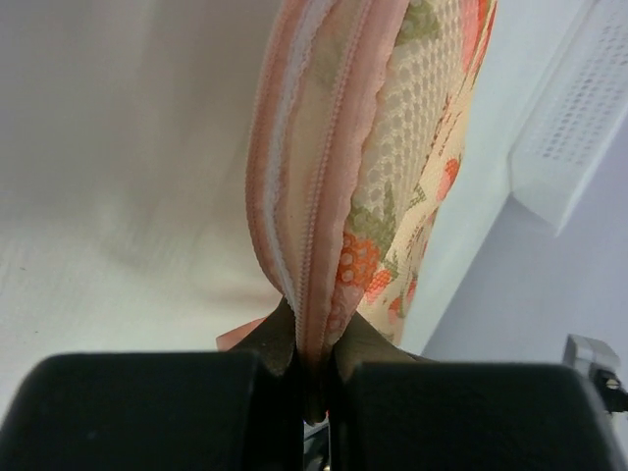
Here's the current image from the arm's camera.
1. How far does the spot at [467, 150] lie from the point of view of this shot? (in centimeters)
42.2 cm
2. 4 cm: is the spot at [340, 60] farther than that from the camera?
yes
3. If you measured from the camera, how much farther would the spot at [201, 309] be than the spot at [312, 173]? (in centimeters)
12.6 cm
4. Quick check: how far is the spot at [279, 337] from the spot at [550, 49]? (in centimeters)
58.6 cm
